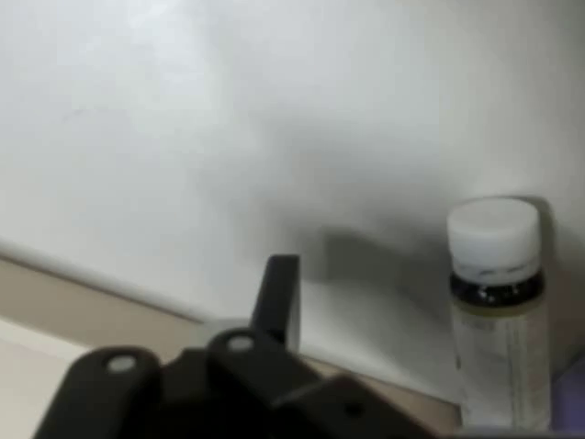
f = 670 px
how far is the point at (10,50) from the point at (241,15) in real life
Answer in a sentence.
It's about 5.7 centimetres.
Okay, the point at (281,316) versus the point at (562,283): which one's closer to the camera? Answer in a sentence.
Pretty sure it's the point at (281,316).
What's the camera's distance to the point at (241,15)? Tell me briefly.
Somewhere near 15.9 centimetres.
Are the camera and the point at (342,129) more than 37 centimetres apart? (Y/N)
N
distance from camera to the point at (202,150)? Tell me briefly.
About 17.4 centimetres.
The point at (562,283) to the point at (202,150), how far? Tell me briefly.
Roughly 10.2 centimetres in a straight line.
Say how far the point at (342,129) is from the point at (281,316). Tell me briefly.
Somewhere around 5.7 centimetres.
